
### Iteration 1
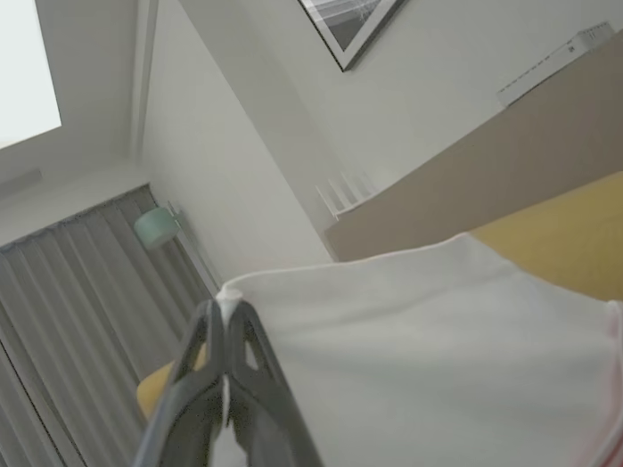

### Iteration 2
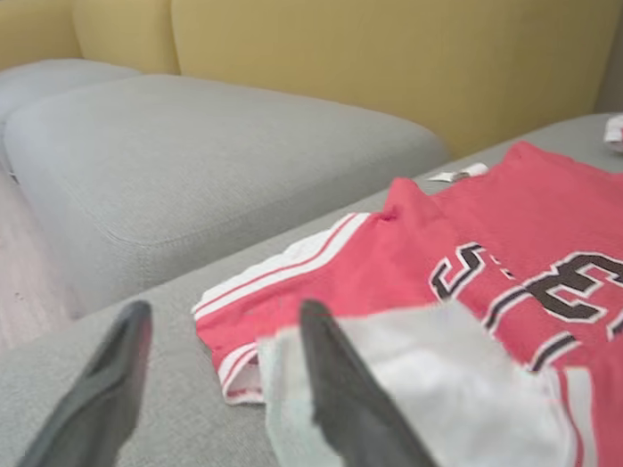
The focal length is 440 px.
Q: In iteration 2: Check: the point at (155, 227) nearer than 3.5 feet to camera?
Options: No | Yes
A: Yes

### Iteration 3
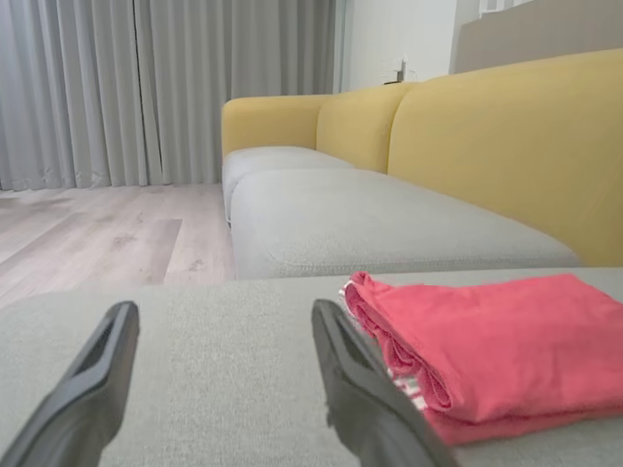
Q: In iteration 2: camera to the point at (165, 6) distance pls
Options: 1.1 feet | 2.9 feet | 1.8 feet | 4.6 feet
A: 4.6 feet
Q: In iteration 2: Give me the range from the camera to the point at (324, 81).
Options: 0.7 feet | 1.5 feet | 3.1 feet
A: 3.1 feet

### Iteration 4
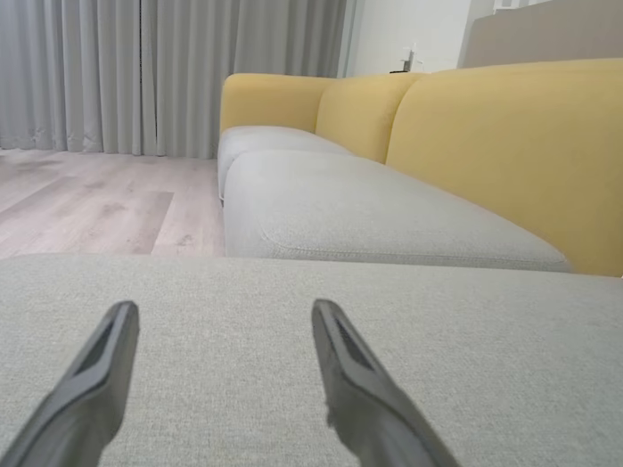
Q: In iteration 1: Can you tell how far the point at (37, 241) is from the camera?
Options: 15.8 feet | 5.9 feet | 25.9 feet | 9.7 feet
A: 9.7 feet
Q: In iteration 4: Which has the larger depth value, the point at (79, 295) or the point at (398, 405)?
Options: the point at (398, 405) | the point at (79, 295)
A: the point at (79, 295)
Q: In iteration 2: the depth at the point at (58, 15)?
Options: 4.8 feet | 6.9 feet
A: 6.9 feet
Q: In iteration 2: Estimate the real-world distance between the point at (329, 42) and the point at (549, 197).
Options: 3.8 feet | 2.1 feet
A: 2.1 feet
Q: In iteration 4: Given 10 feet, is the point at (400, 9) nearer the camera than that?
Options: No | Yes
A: Yes
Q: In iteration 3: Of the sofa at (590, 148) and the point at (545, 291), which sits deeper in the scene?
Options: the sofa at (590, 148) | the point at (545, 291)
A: the sofa at (590, 148)
